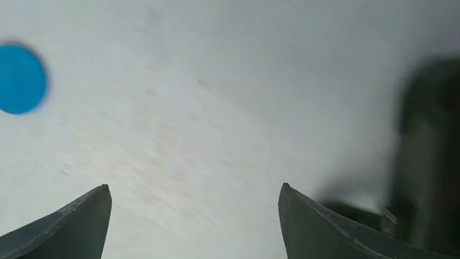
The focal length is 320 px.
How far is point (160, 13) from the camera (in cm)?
21.7
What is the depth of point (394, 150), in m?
0.224
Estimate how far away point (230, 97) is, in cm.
23.0
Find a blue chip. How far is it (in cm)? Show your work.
Location: (13, 69)
Opposite edges: (14, 45), (14, 114)
Apparent size = 114 − 45 = 69 px
True size ≈ 5.1 cm
Distance = focal length × true size ÷ apparent size = 320 × 5.1 ÷ 69 = 23.7 cm
